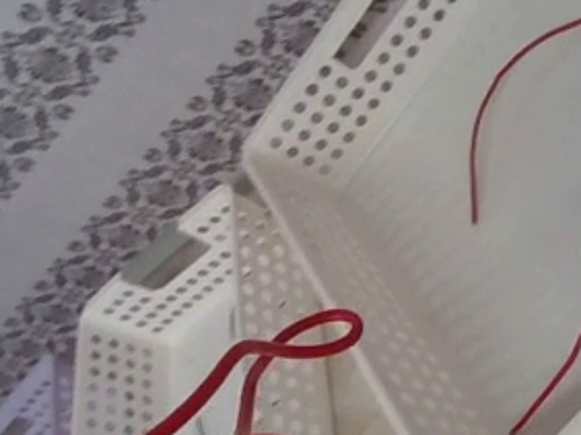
**Which of the two, the spot at pixel (x=435, y=343) or the spot at pixel (x=36, y=306), is further from the camera?**
spot at pixel (x=36, y=306)

**Which of the two, the spot at pixel (x=33, y=425) or the spot at pixel (x=569, y=361), is further from the camera?**
spot at pixel (x=33, y=425)

**Which of the two, the spot at pixel (x=308, y=128) or the spot at pixel (x=413, y=343), is further from the camera?**
spot at pixel (x=308, y=128)

**the spot at pixel (x=23, y=236) further than 44 cm from cam**
Yes

